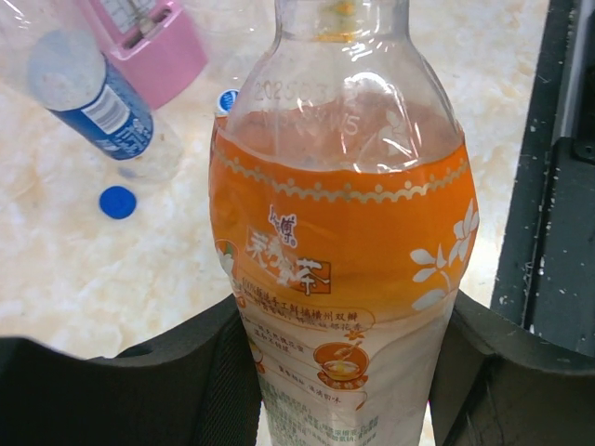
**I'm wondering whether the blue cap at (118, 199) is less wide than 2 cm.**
no

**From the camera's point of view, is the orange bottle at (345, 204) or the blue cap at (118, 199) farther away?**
the blue cap

